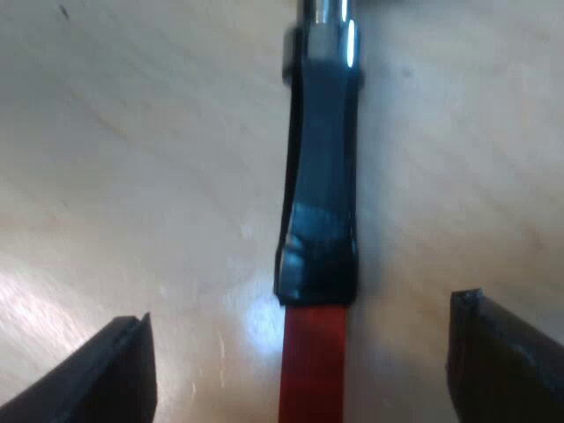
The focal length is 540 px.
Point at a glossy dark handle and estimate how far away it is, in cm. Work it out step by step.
Location: (315, 253)
Edges: (315, 304), (319, 61)
Size in pixels = √((319 - 315)² + (304 - 61)²) = 243 px
Physical size ≈ 7.0 cm
Distance = focal length × physical size / size in pixels = 540 × 7.0 / 243 = 15.6 cm
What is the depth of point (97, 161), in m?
0.189
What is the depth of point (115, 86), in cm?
19.1
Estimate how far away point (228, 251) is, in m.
0.184
